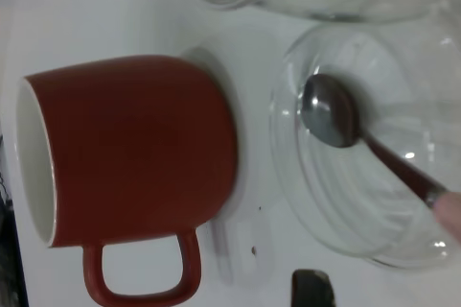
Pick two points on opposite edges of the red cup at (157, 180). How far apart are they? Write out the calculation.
True size ≈ 10.8 cm
Opposite edges: (27, 200), (235, 169)
Apparent size = √((235 - 27)² + (200 - 169)²) = 210 px
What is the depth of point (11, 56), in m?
0.733
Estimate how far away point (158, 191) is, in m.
0.260
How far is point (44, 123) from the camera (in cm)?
23.9
